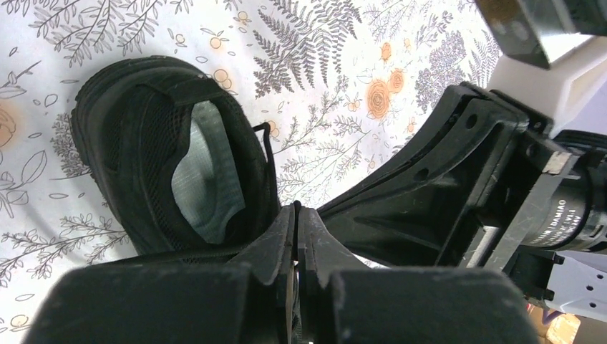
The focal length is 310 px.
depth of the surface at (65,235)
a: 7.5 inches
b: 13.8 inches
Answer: a
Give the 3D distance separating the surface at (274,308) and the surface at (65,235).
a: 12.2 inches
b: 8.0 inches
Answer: b
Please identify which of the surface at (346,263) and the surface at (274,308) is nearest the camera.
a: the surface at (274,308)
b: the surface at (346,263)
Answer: a
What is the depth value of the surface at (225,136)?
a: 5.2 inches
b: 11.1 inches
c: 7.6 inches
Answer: c
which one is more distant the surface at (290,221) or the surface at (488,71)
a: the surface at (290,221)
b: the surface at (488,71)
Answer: b
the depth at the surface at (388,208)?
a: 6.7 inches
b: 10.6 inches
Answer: a
